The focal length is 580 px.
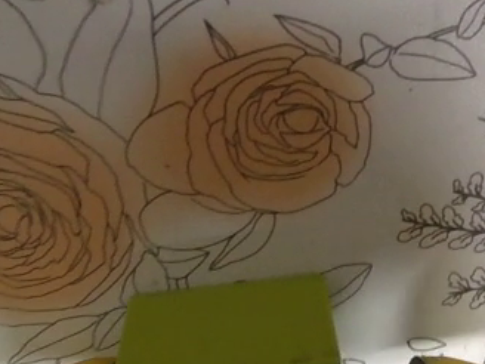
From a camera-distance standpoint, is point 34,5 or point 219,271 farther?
point 219,271

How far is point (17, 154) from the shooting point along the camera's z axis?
3.20 inches

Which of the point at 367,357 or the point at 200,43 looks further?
the point at 367,357

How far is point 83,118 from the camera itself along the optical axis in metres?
0.08

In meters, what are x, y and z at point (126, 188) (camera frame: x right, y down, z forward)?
(-0.017, 0.001, 0.085)

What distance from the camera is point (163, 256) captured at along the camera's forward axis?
91mm

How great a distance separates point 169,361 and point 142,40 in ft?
0.14

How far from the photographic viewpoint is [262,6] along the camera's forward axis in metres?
0.07

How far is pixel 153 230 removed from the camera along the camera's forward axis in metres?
0.09

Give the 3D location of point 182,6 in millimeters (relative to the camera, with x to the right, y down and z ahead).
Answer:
(-7, -22, 72)

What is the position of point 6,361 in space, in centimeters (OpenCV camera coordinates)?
(-4.1, 3.1, 10.1)

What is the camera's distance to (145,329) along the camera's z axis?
87 mm

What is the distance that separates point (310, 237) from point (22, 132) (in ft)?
0.15

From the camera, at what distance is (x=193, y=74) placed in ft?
0.25

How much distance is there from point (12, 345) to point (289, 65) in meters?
0.07

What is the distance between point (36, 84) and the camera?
0.08 meters

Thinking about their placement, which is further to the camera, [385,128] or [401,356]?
[401,356]

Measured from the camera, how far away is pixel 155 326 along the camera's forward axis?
87mm

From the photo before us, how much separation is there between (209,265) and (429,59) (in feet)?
0.15

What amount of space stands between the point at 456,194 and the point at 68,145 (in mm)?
57
